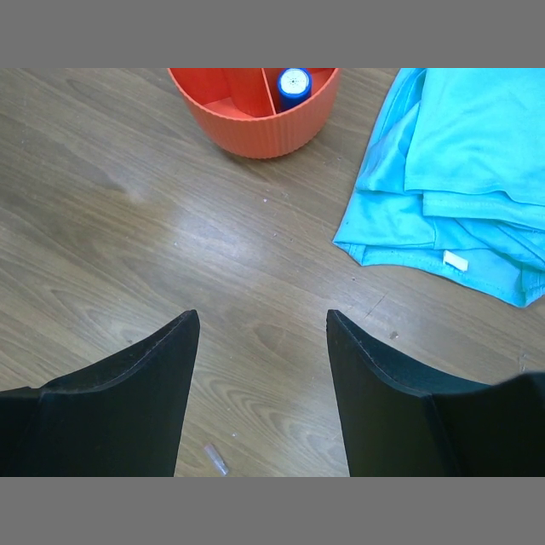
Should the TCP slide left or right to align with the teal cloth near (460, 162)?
Right.

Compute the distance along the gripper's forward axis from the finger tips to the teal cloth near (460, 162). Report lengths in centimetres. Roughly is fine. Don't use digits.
Twenty-one centimetres.

